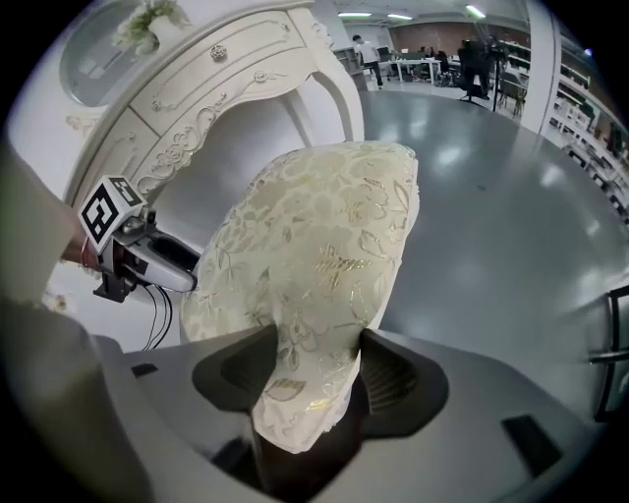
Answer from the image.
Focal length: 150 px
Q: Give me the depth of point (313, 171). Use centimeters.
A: 14.3 cm
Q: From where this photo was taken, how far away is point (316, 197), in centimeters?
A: 13.0 cm
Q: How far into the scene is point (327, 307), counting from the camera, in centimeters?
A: 9.9 cm
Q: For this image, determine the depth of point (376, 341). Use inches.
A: 2.8 in
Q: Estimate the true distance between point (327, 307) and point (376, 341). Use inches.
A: 1.5 in
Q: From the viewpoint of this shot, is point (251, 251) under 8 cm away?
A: No
